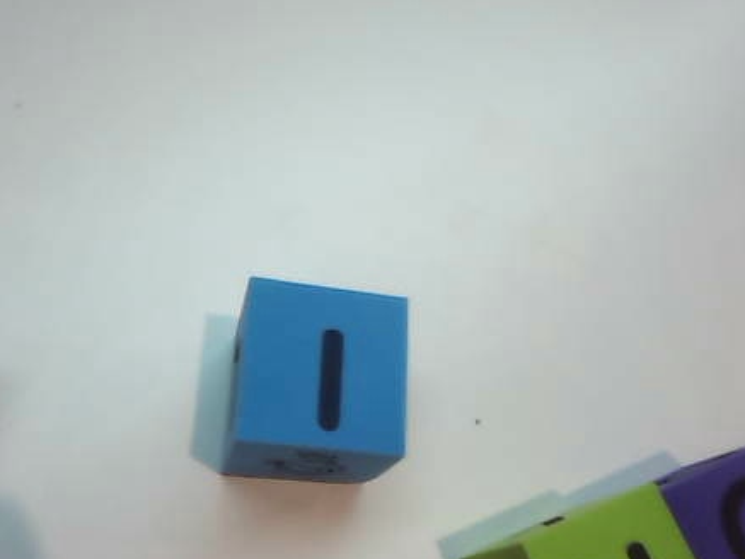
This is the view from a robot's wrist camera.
(1) For my lab report, what is the width of the blue block at pixel x=317, y=411 (millimeters)?
Solution: 50 mm
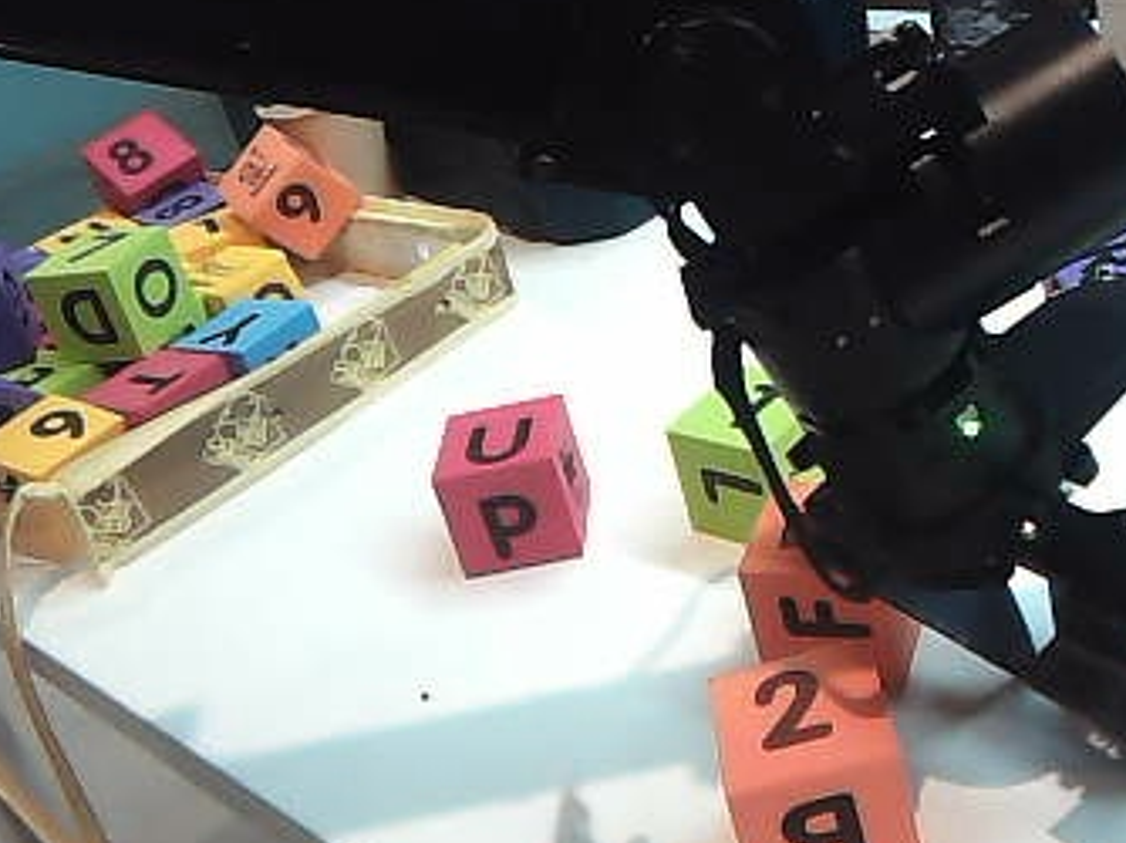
(2) For my lab report, what is the width of the lime green cube at pixel x=116, y=298 (millimeters)?
Solution: 73 mm
